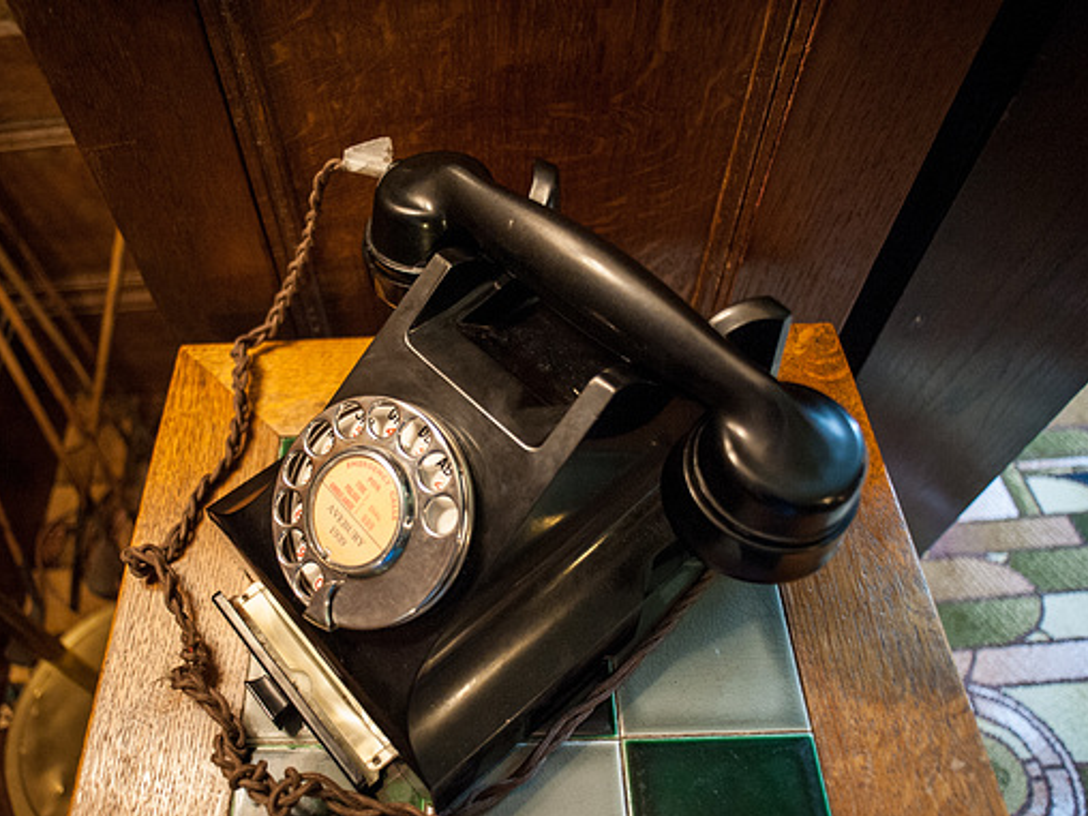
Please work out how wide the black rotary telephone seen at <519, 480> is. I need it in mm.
184 mm
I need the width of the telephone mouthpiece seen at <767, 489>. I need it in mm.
63 mm
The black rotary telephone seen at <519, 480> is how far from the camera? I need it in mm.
344 mm
